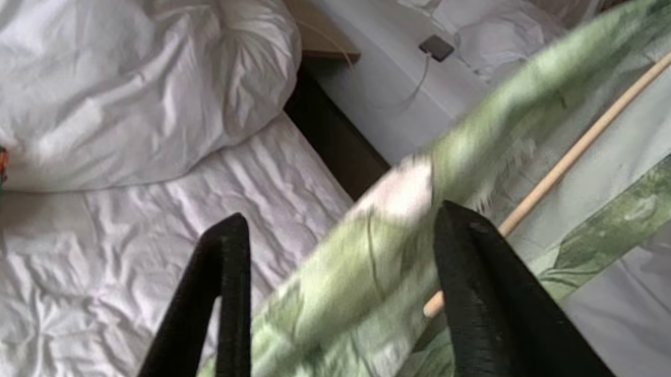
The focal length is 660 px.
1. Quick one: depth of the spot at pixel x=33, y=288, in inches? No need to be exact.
It's about 28 inches away.
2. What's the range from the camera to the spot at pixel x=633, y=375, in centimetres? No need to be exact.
128 centimetres.
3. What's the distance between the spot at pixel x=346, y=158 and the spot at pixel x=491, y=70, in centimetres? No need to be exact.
They're about 47 centimetres apart.
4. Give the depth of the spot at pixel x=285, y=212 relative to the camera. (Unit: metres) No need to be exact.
1.01 metres from the camera.
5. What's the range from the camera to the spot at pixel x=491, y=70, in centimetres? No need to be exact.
It's 175 centimetres away.
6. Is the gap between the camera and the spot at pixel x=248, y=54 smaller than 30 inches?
No.
